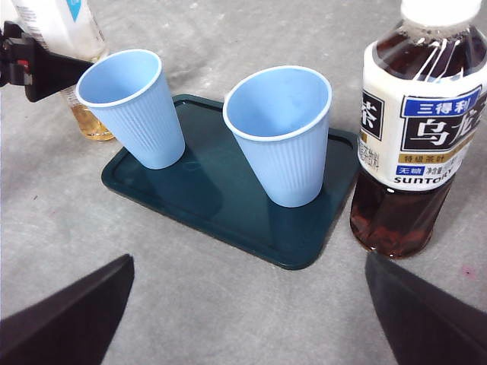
fingertips to the tray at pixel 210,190: 0.240 meters
the label at pixel 418,125 approach-axis distance ahead of gripper: 0.059 meters
remaining end effector advance to the bottle at pixel 424,70: 0.055 meters
the bottle at pixel 424,70 lateral displacement from the fingertips: Right by 0.077 meters
the label at pixel 418,125 L/R of the gripper: Right
wrist image vertical delta from the gripper axis to the bottle at pixel 424,70: Up by 0.063 meters
